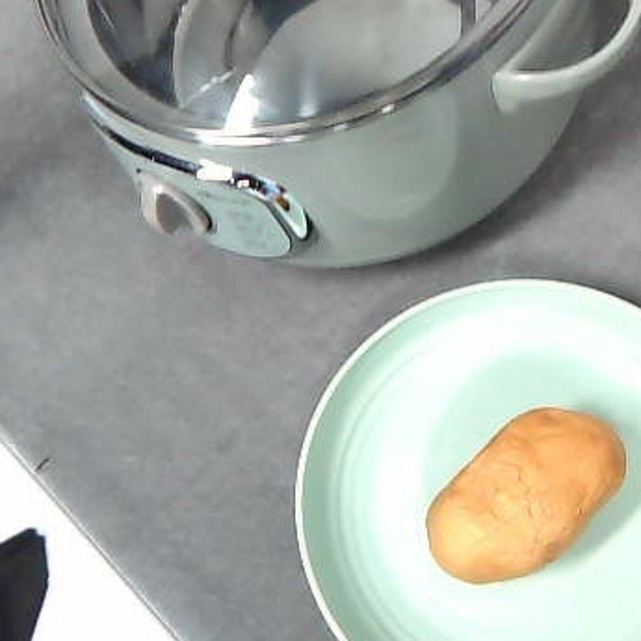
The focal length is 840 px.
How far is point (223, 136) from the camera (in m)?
0.330
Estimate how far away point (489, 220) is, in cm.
43.9
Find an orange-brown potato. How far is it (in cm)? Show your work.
Location: (515, 508)
Opposite edges: (452, 573), (598, 421)
Span in the image = sqrt((598 - 452)^2 + (573 - 421)^2) = 211 px
Physical span ≈ 8.6 cm
Depth = focal length * physical span / span in the image = 840 * 8.6 / 211 = 34.2 cm
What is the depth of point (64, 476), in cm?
45.1
